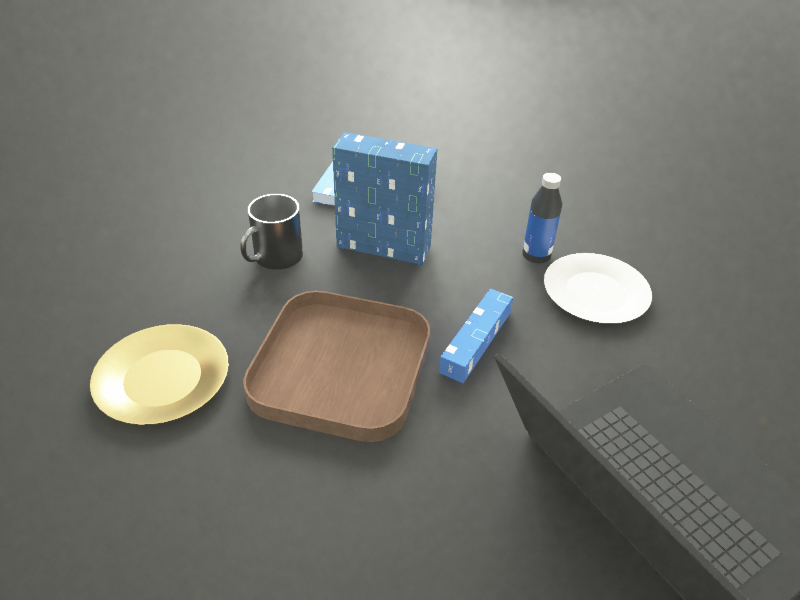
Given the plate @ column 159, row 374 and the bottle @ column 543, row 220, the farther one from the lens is the bottle.
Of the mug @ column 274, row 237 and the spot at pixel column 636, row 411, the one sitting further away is the mug @ column 274, row 237.
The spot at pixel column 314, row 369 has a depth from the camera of 41.3 inches.
